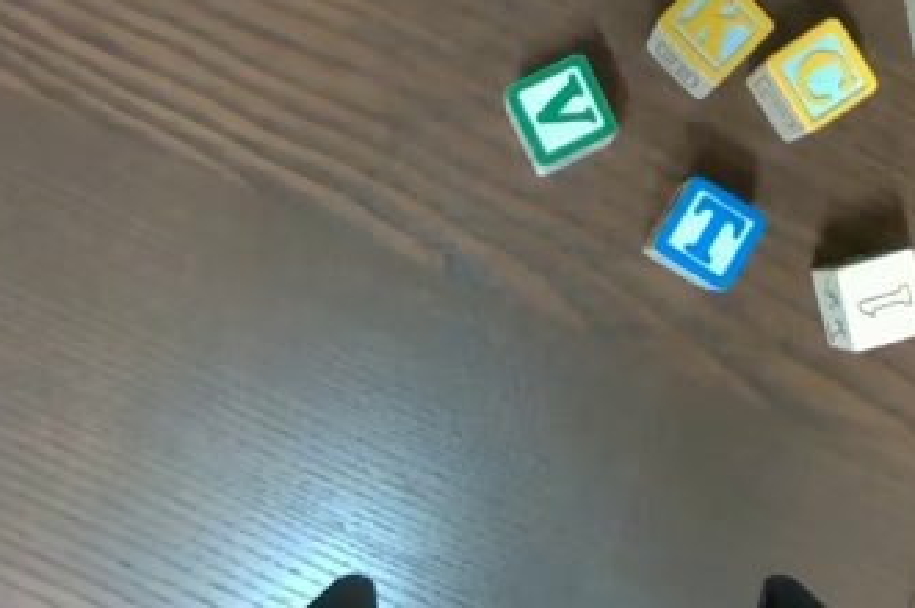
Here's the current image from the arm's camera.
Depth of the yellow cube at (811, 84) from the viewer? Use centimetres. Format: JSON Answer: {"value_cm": 30.7}
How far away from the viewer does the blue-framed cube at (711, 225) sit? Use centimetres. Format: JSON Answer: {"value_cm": 30.8}
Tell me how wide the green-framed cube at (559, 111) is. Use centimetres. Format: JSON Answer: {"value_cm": 3.3}
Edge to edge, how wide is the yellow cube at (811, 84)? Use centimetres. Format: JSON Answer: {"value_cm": 3.6}
